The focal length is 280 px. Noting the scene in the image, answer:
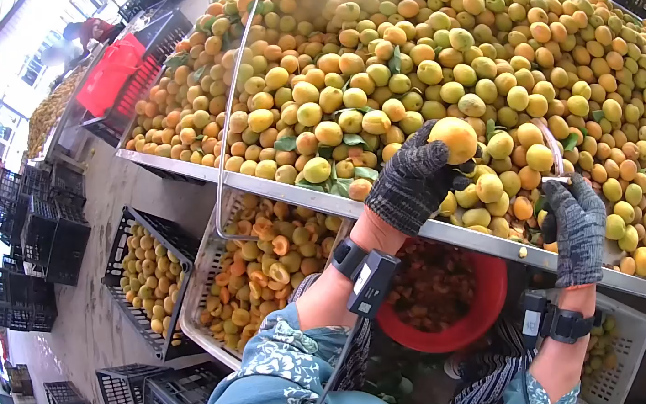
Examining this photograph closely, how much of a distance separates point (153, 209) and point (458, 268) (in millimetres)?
1265

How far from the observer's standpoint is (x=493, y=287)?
1.601 ft

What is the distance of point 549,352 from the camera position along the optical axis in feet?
0.67

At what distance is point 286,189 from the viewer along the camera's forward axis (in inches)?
17.78

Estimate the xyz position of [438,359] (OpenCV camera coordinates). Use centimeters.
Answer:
(31.8, 44.7, 65.9)

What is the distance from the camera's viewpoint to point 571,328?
0.597ft

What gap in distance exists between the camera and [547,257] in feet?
0.95

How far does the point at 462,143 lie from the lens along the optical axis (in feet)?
0.79

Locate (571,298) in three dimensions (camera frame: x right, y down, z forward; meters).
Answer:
(0.252, 0.096, 0.191)

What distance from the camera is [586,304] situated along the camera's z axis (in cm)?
17.7

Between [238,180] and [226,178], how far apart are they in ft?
0.10

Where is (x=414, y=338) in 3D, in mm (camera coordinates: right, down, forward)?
(191, 294, 533)

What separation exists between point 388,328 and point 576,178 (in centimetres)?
46.1

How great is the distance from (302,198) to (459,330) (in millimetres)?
450

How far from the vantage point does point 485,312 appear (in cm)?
47.8

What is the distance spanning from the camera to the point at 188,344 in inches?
30.34

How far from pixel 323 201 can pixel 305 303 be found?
0.16 metres

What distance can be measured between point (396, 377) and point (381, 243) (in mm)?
593
